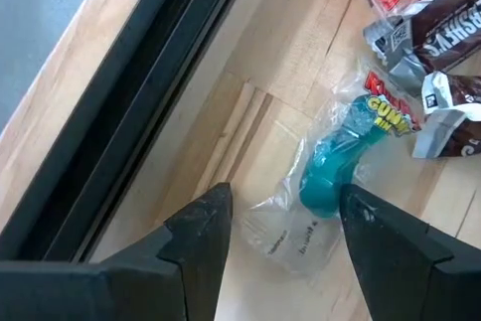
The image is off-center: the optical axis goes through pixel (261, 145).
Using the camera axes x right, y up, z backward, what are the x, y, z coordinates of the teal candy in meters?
(0.025, -0.002, -0.103)
